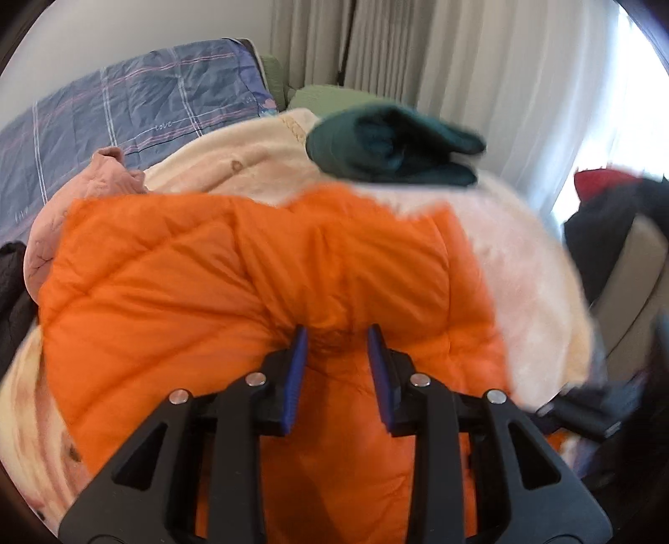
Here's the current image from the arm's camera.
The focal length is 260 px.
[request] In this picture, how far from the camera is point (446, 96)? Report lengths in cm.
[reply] around 83.2 centimeters
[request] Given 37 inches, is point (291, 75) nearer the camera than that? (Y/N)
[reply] N
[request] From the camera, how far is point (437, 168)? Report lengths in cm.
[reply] around 38.2 centimeters
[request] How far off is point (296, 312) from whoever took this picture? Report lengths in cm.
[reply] around 11.2 centimeters
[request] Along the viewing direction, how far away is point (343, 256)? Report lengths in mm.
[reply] around 119 millimeters
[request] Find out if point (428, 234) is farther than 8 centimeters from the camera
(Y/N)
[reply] Y
